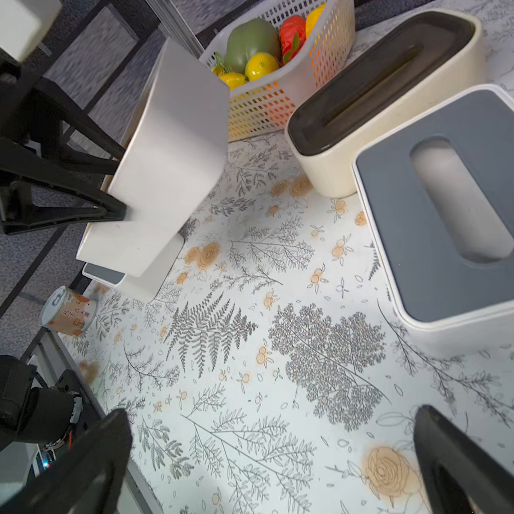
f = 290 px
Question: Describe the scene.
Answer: A table with a floral and leaf-patterned cover holds several white and cream containers with grey or dark lids, along with a white basket of colourful produce-like items. On the left, a black robotic gripper is at a white bin-like container, and a small printed cup-shaped object sits near the table's edge. Two dark gripper fingers show at the bottom corners.

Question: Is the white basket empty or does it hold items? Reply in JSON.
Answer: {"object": "white basket", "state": "holds items"}

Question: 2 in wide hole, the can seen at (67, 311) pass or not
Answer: no

